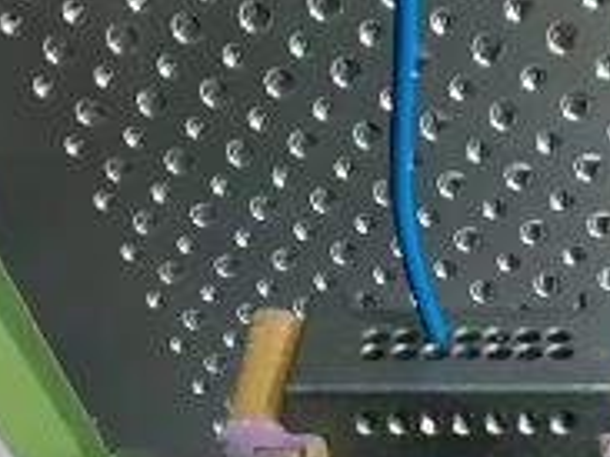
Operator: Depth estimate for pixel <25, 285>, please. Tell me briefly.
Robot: Its depth is about 35.5 cm.
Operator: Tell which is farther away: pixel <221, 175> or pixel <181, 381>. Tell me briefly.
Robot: Pixel <181, 381> is deeper.
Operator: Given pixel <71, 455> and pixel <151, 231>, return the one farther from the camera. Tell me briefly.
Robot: Pixel <71, 455>, by depth.
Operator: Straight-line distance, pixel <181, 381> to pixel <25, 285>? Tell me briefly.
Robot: Straight line: 6.2 cm.
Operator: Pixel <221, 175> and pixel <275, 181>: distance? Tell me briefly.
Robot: Close to 1.6 cm.
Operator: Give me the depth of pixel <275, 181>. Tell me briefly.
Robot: Maybe 30.3 cm.
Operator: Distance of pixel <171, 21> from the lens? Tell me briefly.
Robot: Roughly 28.0 cm.
